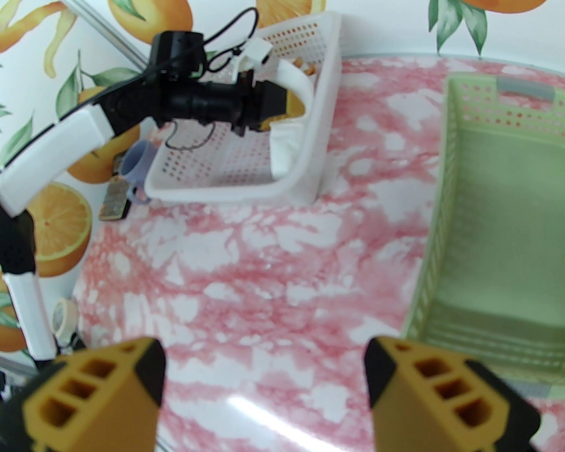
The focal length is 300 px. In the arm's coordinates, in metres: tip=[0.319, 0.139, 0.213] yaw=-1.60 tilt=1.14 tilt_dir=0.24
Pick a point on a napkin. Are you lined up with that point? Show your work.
Napkin: at (285, 145)
Going straight down, the gripper lands at: (376, 367)
Gap right in the image ≈ -0.061 m
Gap up in the image ≈ 0.275 m
Image right, in the arm's axes = (cos(yaw), sin(yaw)) = (cos(-1.60), sin(-1.60)) = (-0.029, -1.000)
Image up, in the arm's axes = (-sin(yaw), cos(yaw)) = (1.000, -0.029)
Move = gap right · image right + gap up · image up = -0.061 · (-0.029, -1.000) + 0.275 · (1.000, -0.029) = (0.277, 0.053) m
Goal = tip + move = (0.319, 0.139) + (0.277, 0.053) = (0.596, 0.192) m
Length of the move = √(0.277² + 0.053²) = 0.282 m
Lined up (within 0.02 m)? 0.282 ≥ 0.02, so no
